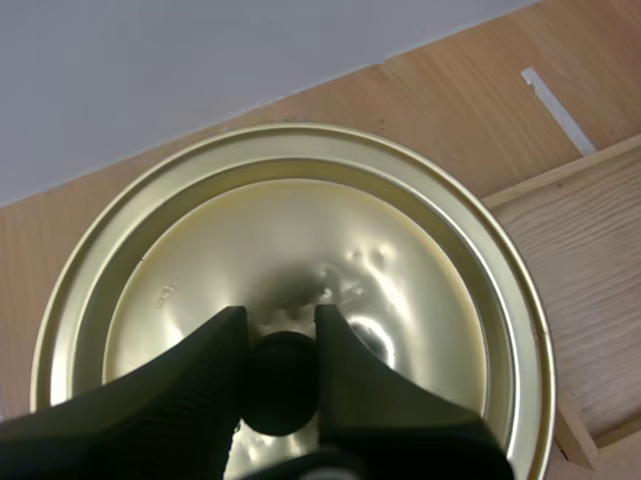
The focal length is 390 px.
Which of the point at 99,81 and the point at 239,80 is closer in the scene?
the point at 99,81

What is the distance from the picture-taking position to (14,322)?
26.4 cm

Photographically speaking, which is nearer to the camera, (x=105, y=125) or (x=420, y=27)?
(x=105, y=125)

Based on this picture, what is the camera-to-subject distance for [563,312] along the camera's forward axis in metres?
0.24

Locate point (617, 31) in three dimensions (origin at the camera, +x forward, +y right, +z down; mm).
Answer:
(324, 243, -174)

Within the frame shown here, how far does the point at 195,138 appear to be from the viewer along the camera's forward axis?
30.7cm

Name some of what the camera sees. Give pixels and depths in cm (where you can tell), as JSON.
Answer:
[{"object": "lid", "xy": [401, 250]}, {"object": "tray", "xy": [591, 280], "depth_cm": 25.1}]

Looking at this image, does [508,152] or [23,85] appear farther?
[508,152]

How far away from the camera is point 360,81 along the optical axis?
12.58 inches

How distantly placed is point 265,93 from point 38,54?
0.15 meters

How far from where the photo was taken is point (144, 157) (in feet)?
0.99

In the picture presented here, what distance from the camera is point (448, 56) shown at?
0.32 m

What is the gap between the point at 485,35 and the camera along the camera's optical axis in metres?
0.33

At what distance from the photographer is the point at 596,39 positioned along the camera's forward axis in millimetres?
323

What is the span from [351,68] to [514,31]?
14.5 centimetres

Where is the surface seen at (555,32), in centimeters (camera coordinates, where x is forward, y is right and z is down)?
(32.7, 19.3, -17.6)

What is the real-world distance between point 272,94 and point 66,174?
0.17m

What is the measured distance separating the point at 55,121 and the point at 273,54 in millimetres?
150
